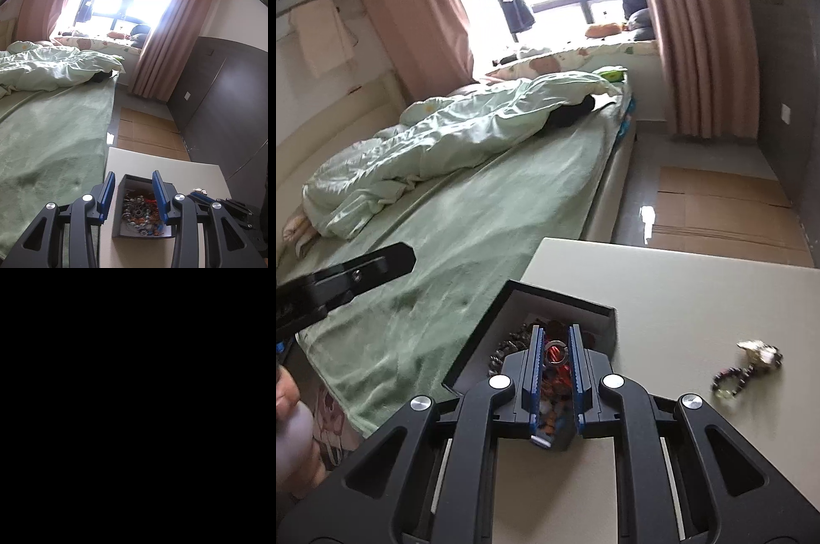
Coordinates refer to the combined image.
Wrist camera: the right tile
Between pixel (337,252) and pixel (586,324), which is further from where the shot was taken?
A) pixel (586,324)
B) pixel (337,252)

B

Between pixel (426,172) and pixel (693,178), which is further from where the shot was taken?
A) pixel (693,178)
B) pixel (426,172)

A

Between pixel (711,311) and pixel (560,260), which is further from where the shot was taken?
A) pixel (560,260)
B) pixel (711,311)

A

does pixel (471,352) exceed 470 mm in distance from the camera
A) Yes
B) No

B

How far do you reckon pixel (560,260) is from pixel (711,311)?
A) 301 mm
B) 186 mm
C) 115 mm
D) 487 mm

B

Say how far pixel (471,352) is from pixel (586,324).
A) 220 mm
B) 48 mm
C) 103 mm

C

